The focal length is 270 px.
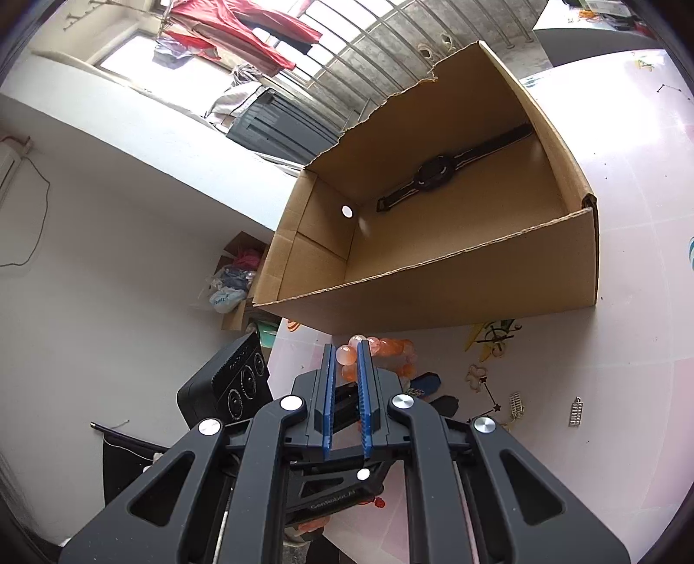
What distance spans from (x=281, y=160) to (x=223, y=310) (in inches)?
30.15

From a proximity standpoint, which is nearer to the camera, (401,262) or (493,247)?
(493,247)

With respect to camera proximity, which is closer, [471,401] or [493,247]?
[493,247]

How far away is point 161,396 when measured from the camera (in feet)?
3.61

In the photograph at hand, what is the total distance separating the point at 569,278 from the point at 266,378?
20.1cm

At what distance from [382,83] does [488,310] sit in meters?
2.06

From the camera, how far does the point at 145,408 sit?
3.349 feet

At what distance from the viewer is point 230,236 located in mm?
1203

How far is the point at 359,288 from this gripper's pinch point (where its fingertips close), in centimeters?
4.8

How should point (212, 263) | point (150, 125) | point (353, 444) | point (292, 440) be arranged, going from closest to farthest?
point (292, 440) → point (353, 444) → point (150, 125) → point (212, 263)

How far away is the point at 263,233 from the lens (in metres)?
1.08

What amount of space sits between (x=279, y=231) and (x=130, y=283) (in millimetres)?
1285

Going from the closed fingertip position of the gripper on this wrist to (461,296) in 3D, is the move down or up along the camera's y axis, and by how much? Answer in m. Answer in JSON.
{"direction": "up", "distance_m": 0.028}

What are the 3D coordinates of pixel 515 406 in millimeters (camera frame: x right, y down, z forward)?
(116, 84, 139)

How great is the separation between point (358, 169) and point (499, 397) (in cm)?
31.6

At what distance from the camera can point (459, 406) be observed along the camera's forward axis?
17.2cm

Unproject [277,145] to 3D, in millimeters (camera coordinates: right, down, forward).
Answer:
(-326, -672, 1149)

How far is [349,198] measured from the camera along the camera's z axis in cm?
39.5

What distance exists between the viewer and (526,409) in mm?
131

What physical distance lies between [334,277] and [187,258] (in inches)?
50.05

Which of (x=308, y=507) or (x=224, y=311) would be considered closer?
(x=308, y=507)

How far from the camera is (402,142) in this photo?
0.933 feet

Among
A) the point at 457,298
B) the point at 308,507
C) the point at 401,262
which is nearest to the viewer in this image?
the point at 308,507

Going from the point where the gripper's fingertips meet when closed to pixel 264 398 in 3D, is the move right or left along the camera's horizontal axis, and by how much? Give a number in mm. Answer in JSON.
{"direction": "left", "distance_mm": 54}

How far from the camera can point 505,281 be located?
12.0cm

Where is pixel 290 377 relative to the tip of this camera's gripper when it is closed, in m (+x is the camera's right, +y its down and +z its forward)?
(-0.080, 0.102, 0.240)

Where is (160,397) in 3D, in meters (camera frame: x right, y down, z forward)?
(-1.008, 0.626, 1.095)
